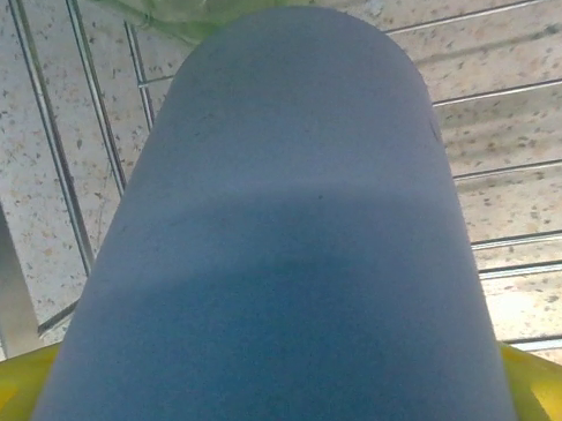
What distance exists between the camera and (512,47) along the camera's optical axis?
188 mm

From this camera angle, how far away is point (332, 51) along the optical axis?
0.305ft

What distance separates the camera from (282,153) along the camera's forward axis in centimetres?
7.3

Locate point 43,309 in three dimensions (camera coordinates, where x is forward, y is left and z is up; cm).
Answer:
(24.0, 13.0, -5.4)

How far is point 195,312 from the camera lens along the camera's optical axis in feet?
0.19

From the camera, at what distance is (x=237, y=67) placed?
92mm

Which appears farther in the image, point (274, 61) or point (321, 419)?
point (274, 61)

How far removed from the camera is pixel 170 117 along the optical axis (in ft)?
0.30

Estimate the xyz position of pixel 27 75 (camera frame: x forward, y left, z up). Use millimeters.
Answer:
(209, 123, 65)

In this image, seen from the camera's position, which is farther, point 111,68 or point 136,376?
point 111,68

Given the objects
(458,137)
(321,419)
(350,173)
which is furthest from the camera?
(458,137)

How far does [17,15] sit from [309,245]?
117mm

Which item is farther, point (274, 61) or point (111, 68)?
point (111, 68)

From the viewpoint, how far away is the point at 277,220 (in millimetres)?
64

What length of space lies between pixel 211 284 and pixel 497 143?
177 millimetres

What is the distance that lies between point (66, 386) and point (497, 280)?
0.20m

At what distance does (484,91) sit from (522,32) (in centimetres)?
2.7

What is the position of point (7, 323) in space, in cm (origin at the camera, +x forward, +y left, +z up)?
(11.4, 7.1, -2.9)

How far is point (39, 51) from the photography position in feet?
0.68

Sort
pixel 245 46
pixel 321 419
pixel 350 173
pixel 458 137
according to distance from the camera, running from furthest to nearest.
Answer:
pixel 458 137
pixel 245 46
pixel 350 173
pixel 321 419

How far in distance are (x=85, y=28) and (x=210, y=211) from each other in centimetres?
17.8

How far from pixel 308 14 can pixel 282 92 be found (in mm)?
30

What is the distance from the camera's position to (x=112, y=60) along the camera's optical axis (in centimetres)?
20.4
